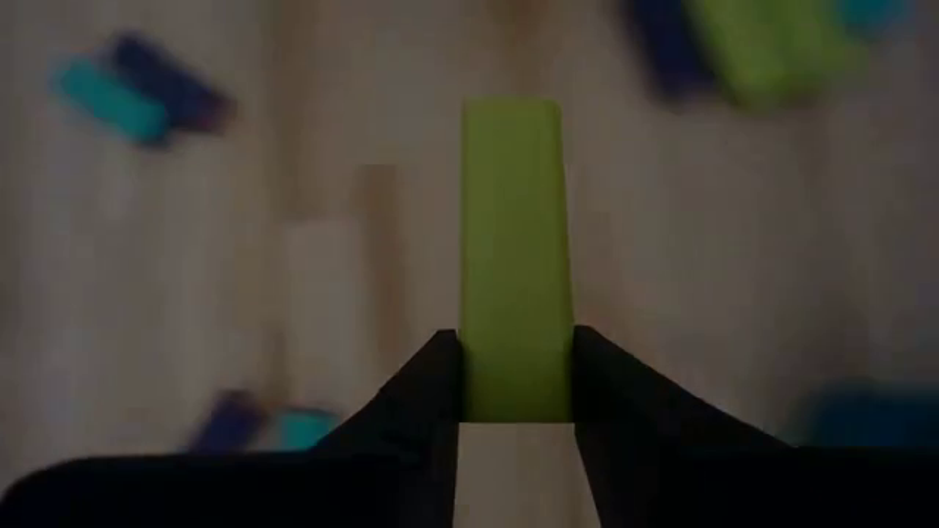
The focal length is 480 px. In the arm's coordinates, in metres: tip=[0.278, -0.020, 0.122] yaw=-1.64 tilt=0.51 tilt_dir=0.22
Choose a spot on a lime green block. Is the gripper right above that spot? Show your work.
Lime green block: at (517, 314)
Going straight down, the gripper lands at: (516, 351)
Gap right in the picture ≈ 0.000 m
Gap up in the picture ≈ 0.008 m
Picture right, in the arm's axes = (cos(yaw), sin(yaw)) = (cos(-1.64), sin(-1.64)) = (-0.069, -0.998)
Picture up, in the arm's axes = (-sin(yaw), cos(yaw)) = (0.998, -0.069)
Move = gap right · picture right + gap up · picture up = 0.000 · (-0.069, -0.998) + 0.008 · (0.998, -0.069) = (0.008, -0.001) m
Target = tip + move = (0.278, -0.020) + (0.008, -0.001) = (0.286, -0.021) m
Length of the move = √(0.008² + (-0.001)²) = 0.008 m
Lined up (within 0.02 m)? 0.008 < 0.02, so yes
